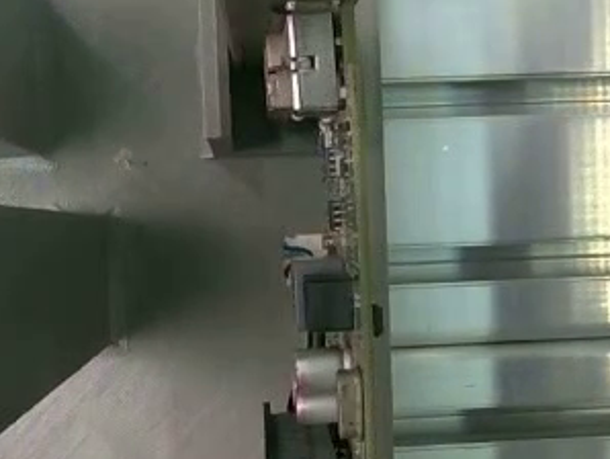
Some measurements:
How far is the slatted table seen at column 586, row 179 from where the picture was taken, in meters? Maybe 0.200 meters.
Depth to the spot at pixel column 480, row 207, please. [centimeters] The depth is 19.9 centimeters.
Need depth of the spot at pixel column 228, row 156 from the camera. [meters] It's roughly 0.188 meters from the lens.
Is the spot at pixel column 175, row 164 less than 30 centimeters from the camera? yes
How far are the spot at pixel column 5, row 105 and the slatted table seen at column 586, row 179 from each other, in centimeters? approx 13.5 centimeters
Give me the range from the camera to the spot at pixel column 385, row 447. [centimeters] Roughly 18.7 centimeters from the viewpoint.
